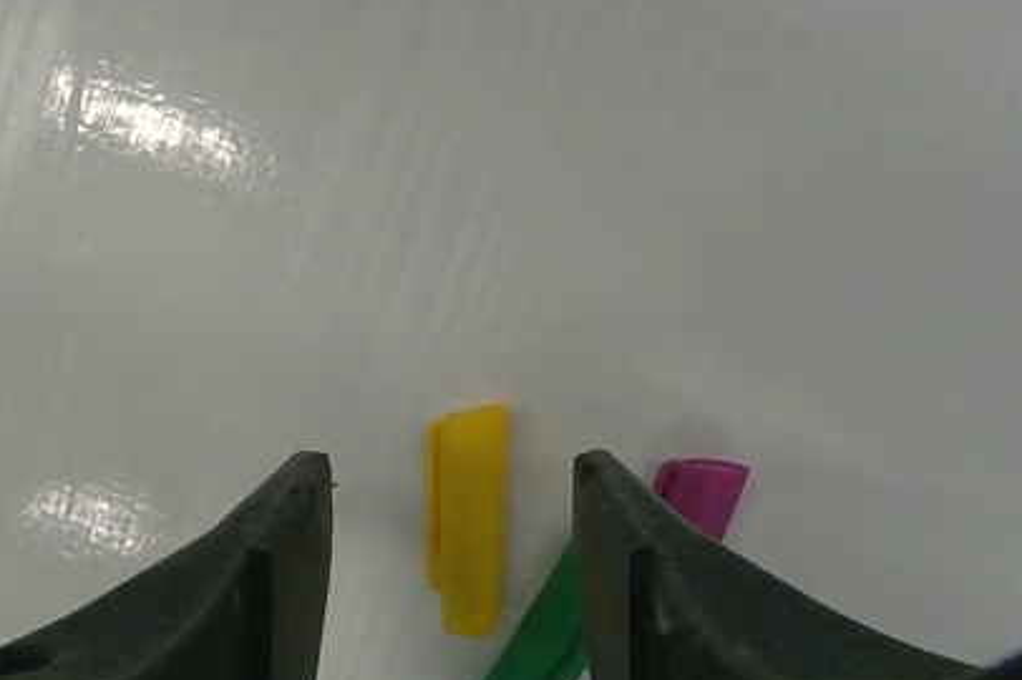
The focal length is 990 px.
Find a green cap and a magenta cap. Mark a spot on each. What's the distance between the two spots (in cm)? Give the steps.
Green cap: at (529, 678), depth ≈ 18.0 cm
Magenta cap: at (706, 489), depth ≈ 17.3 cm
Offset across the image ≈ 4.7 cm
Depth offset = 18.0 − 17.3 = 0.7 cm
Distance = √(offset across the image² + depth offset²) = √(4.7² + 0.7²) = 4.8 cm
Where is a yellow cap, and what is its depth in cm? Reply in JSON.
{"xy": [466, 517], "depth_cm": 17.7}
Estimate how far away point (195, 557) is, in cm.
10.2
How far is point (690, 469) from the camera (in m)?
0.17
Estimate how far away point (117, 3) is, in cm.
17.1
